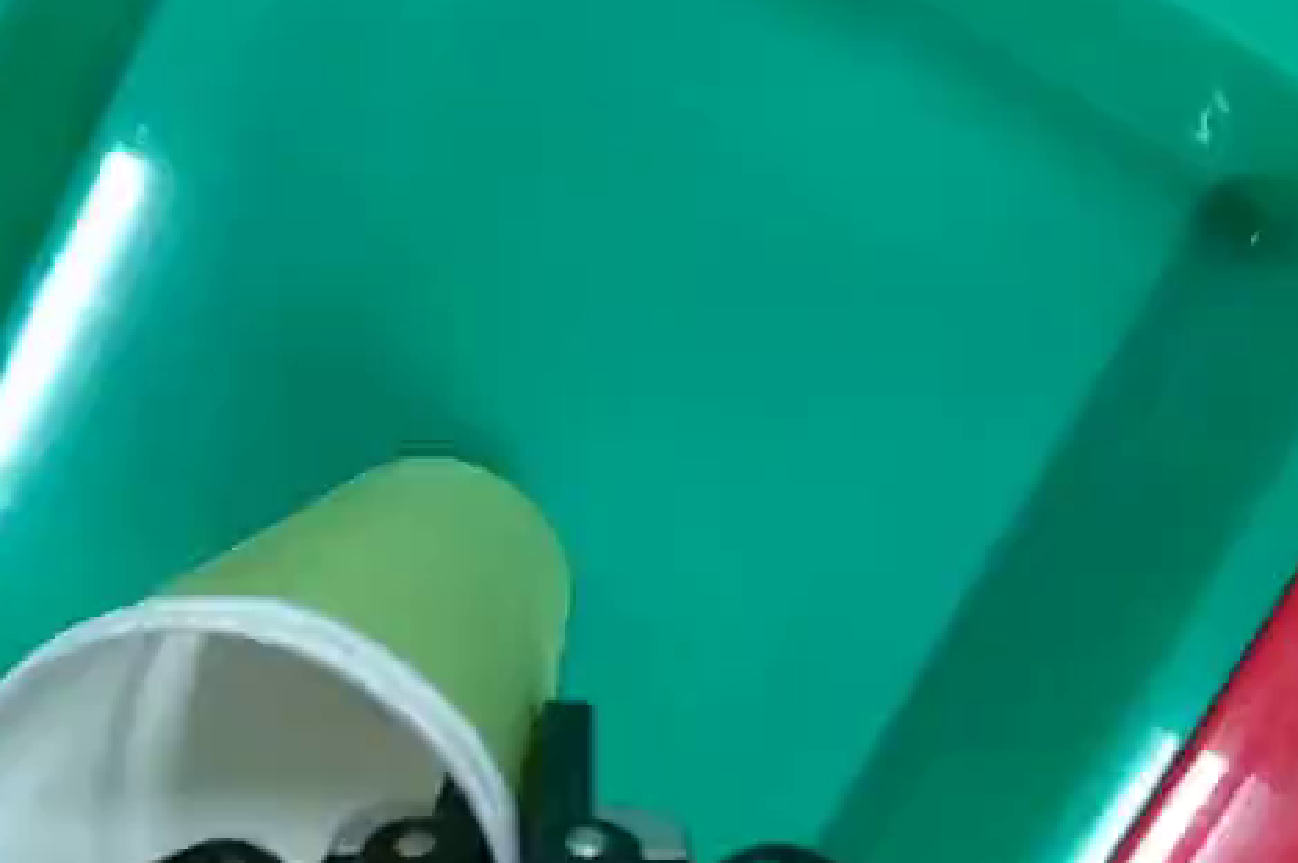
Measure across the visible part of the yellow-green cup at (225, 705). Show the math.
Real size ~ 5.5 cm
Endpoints: (22, 662), (518, 767)
Size in pixels = sqrt((518 - 22)**2 + (767 - 662)**2) = 507 px
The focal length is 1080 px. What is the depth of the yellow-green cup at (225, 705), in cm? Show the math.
Depth = focal length * real size / size in pixels = 1080 * 5.5 / 507 = 11.7 cm
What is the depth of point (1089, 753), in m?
0.19
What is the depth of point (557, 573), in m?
0.20
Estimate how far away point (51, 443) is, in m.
0.21
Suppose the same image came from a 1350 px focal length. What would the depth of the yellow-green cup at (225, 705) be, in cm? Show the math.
Depth = focal length * real size / size in pixels = 1350 * 5.5 / 507 = 14.6 cm
